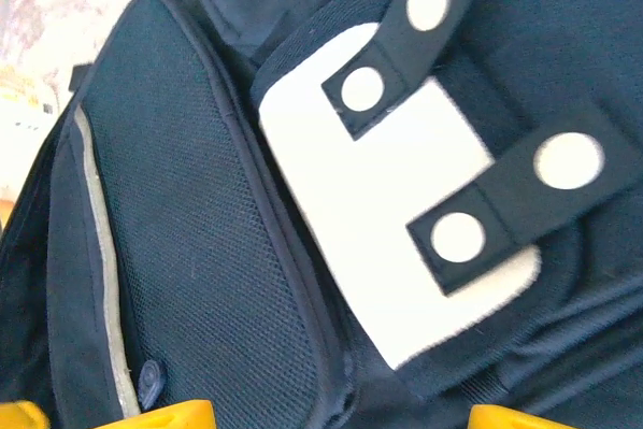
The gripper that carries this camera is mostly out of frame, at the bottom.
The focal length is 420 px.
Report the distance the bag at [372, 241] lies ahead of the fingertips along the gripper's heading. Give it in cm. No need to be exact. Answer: ~5 cm
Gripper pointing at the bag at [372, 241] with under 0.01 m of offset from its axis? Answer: No
